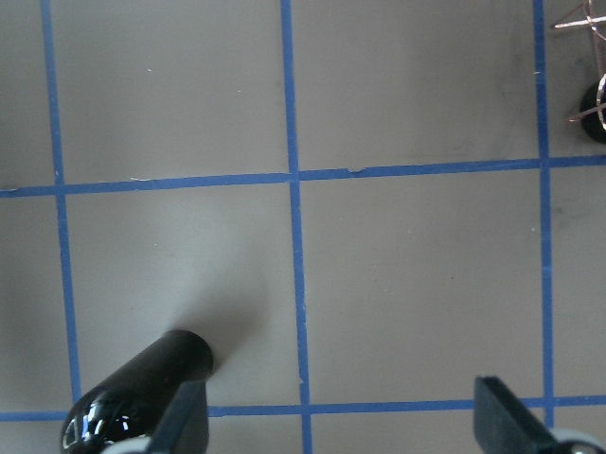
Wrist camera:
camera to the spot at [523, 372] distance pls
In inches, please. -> Approximately 17.3 in.
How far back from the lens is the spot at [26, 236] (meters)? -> The depth is 0.452 m.
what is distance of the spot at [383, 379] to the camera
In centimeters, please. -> 44.5 cm, roughly.
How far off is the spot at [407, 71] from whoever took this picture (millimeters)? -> It's 426 mm away.
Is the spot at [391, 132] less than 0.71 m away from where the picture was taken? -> yes
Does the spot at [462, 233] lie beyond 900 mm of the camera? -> no
